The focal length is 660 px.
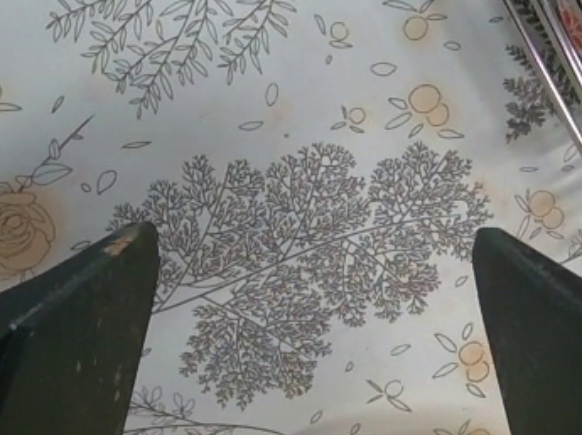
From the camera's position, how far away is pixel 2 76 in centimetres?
20.1

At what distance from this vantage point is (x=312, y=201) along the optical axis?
22.4 cm

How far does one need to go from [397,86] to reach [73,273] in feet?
0.459

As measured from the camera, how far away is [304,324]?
0.233 metres

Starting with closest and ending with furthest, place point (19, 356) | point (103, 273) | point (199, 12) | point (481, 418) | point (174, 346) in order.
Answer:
point (19, 356), point (103, 273), point (199, 12), point (174, 346), point (481, 418)

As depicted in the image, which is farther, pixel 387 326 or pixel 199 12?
pixel 387 326

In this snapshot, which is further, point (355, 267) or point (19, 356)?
point (355, 267)

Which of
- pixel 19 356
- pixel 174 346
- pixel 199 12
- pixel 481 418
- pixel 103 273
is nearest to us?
pixel 19 356

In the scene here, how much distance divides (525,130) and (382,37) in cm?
6.2

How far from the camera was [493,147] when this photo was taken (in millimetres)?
230

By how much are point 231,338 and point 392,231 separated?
0.066m

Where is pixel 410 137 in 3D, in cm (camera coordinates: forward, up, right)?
(22.5, 2.8, 4.1)

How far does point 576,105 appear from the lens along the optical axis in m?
0.232

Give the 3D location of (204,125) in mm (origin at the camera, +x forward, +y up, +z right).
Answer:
(213, 30, -27)

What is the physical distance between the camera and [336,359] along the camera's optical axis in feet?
0.780

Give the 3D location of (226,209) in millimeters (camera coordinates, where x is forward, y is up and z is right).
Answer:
(220, 3, -21)

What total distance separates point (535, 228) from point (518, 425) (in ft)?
0.433

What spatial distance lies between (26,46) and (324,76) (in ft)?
0.305

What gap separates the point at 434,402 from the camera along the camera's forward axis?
248 mm

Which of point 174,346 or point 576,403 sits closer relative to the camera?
point 576,403

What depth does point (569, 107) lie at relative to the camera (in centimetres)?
23.2

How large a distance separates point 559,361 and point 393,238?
0.436ft

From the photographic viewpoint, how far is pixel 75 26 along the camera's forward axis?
201 mm
